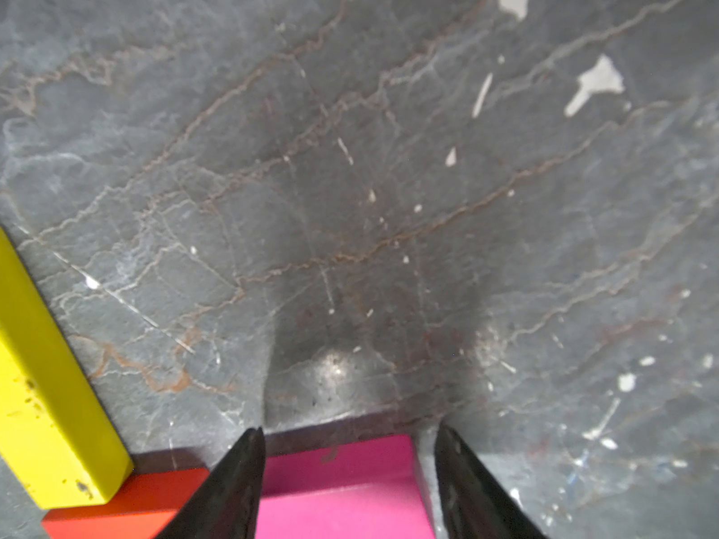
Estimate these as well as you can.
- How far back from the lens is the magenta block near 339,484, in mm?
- 87 mm.
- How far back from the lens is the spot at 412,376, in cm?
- 8.8 cm.
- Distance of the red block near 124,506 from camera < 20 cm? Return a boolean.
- True
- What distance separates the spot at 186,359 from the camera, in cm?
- 9.3 cm.
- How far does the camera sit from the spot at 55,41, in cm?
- 6.8 cm.
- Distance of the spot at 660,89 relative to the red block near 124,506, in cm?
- 18.3 cm.
